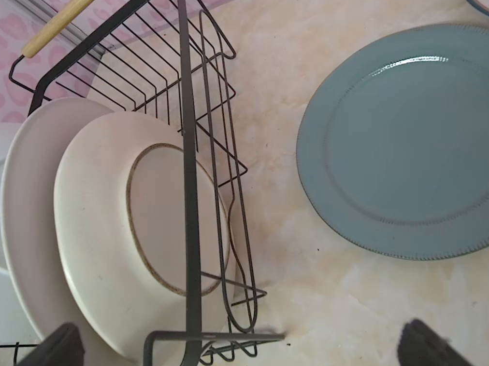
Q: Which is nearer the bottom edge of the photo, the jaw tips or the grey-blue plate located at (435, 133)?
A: the jaw tips
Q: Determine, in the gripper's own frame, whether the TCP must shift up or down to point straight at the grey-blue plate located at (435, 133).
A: down
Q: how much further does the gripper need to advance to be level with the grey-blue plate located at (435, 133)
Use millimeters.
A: 216 millimeters
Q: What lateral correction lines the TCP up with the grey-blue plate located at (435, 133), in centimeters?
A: 18.8 centimeters right
